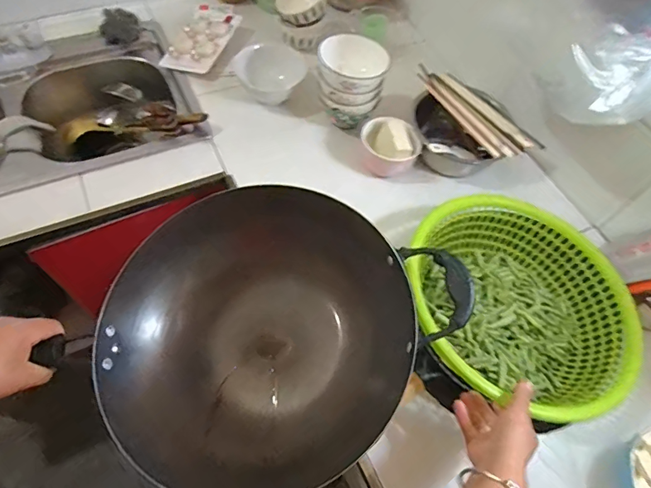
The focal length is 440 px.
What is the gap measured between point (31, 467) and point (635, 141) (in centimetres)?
163.1

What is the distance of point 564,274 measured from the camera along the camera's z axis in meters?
0.747

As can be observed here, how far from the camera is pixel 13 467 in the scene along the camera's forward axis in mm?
1203

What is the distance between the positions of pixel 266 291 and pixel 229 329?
0.067 m

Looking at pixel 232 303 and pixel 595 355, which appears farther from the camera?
pixel 595 355

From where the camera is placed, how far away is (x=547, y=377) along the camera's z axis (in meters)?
0.659

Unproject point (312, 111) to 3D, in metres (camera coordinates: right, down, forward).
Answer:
(-0.027, -0.272, 0.898)

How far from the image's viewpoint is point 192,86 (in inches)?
37.07

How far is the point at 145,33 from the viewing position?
98.6cm

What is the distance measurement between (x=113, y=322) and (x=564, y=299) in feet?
2.272

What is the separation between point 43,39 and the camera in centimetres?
92.4

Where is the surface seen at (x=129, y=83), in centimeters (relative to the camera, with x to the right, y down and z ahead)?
(-45.0, -36.8, 100.8)

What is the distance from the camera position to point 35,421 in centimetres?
126.2

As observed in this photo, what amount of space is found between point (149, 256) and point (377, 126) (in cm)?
49.2

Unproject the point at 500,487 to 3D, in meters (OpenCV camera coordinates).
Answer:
(0.168, 0.233, 0.421)

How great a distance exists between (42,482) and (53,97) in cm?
101.3

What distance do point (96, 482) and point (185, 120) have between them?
103.1cm

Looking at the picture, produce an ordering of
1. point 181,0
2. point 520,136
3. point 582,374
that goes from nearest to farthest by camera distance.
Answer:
point 582,374
point 520,136
point 181,0

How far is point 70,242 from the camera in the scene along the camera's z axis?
791 mm

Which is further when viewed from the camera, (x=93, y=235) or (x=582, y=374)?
(x=93, y=235)

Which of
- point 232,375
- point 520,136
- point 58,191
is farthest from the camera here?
point 520,136

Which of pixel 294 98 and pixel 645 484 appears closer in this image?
pixel 645 484

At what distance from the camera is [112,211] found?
0.772m
